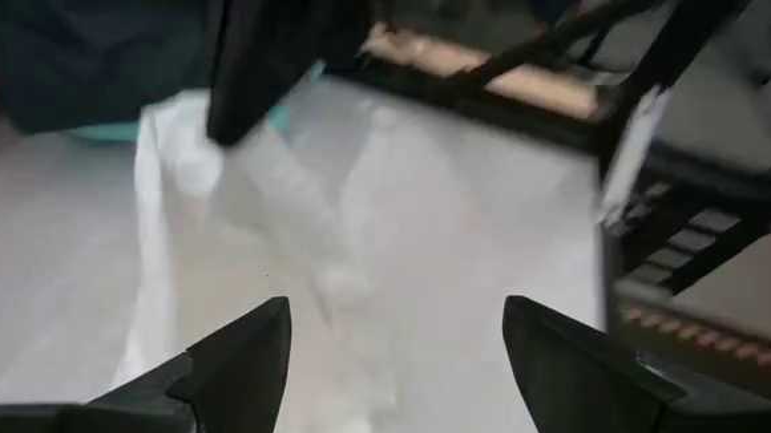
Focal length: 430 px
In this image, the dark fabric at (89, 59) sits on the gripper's left.
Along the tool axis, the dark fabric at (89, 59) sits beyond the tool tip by 30.6 centimeters.
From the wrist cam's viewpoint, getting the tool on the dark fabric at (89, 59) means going up.
